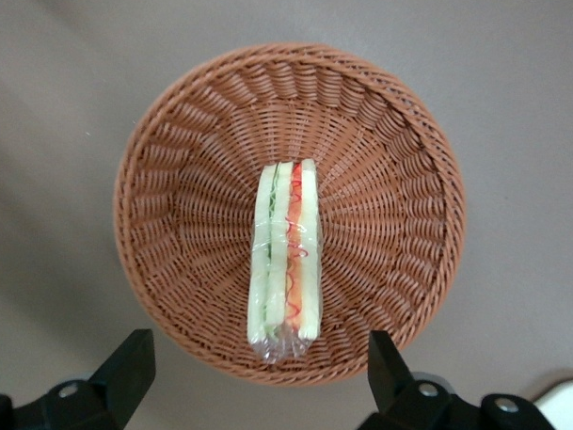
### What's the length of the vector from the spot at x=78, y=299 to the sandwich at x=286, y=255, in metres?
It's about 0.257 metres.

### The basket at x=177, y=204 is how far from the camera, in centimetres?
About 35.3 centimetres from the camera.

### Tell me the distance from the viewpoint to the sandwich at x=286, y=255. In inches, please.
That's 10.7 inches.

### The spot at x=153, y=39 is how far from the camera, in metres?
That's 0.330 metres.

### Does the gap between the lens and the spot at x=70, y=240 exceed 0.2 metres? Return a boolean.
true

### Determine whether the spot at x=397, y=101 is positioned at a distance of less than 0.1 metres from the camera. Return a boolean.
false

